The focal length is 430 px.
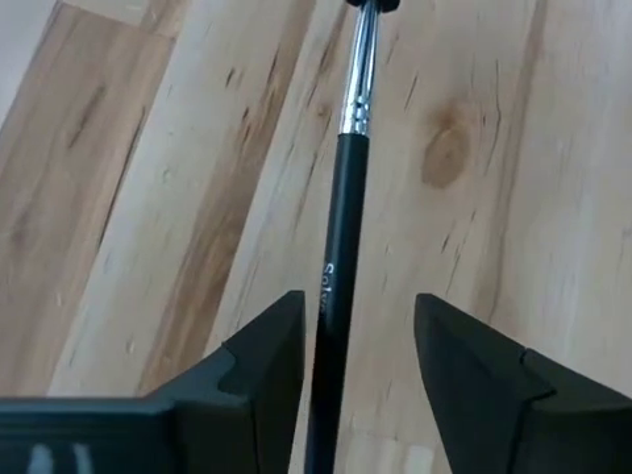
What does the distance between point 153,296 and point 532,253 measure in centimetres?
14.1

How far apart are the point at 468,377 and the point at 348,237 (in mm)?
37

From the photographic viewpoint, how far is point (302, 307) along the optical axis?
3.75 inches

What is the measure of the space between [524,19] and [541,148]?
0.186 ft

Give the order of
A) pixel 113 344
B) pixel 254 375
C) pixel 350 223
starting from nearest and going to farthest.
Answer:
1. pixel 254 375
2. pixel 350 223
3. pixel 113 344

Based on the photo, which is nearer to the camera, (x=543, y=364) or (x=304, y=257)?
(x=543, y=364)

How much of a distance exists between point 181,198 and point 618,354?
17.6cm

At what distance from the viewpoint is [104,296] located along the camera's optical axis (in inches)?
5.66

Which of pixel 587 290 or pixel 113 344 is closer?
pixel 113 344

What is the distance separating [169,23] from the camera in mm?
159

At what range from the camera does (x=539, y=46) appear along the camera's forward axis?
0.176 metres

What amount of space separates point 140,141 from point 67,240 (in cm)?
4.1

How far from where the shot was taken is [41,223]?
0.474 ft

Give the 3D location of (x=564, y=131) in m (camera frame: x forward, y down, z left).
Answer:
(0.172, -0.044, -0.102)

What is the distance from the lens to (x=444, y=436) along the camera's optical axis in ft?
0.283

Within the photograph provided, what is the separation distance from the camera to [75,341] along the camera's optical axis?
141 millimetres

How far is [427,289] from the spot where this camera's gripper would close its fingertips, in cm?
5.5

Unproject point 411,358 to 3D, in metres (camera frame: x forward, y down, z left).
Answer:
(0.152, 0.044, -0.035)

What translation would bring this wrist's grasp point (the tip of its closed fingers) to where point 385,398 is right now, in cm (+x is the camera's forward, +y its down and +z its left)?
(4.1, 3.7, -1.1)

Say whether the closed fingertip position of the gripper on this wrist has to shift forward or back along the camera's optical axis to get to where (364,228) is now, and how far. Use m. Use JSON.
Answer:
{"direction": "forward", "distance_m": 0.048}

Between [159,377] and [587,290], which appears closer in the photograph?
[159,377]

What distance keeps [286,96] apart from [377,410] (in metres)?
0.119

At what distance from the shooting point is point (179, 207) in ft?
0.494

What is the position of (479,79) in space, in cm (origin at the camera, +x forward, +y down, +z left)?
(17.1, -6.4, -6.6)

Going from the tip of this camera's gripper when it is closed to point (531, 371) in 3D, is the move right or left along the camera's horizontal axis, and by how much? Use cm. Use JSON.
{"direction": "right", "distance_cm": 2.0}

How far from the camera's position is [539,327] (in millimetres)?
159

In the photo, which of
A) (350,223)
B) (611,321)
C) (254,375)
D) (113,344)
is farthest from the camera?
(611,321)
